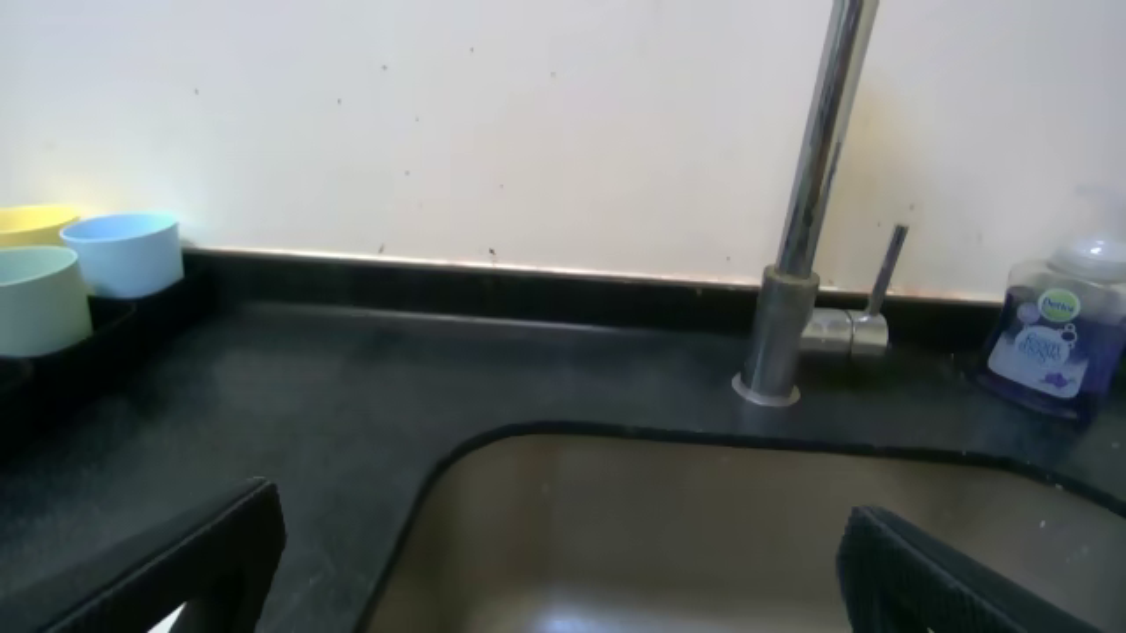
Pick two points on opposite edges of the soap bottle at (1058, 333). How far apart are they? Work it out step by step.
Physical size ~ 13.0 cm
Endpoints: (1032, 408), (1092, 237)
Size in pixels = sqrt((1092 - 1032)**2 + (408 - 237)**2) = 181 px
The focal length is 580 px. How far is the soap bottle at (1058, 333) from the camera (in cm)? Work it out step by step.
Distance from the camera = focal length * physical size / size in pixels = 580 * 13.0 / 181 = 41.7 cm
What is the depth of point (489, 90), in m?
0.446
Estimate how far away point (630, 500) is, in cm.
35.3
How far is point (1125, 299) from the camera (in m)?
0.401
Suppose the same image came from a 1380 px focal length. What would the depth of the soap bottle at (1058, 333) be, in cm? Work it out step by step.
Distance from the camera = focal length * physical size / size in pixels = 1380 * 13.0 / 181 = 99.1 cm
